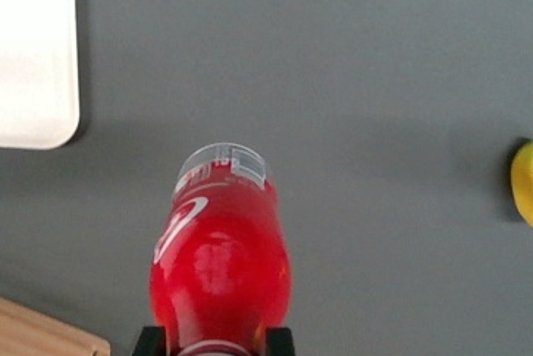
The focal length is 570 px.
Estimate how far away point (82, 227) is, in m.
0.54
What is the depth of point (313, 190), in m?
0.53
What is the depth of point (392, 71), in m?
0.49
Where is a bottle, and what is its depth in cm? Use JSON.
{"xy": [218, 275], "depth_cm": 17.4}
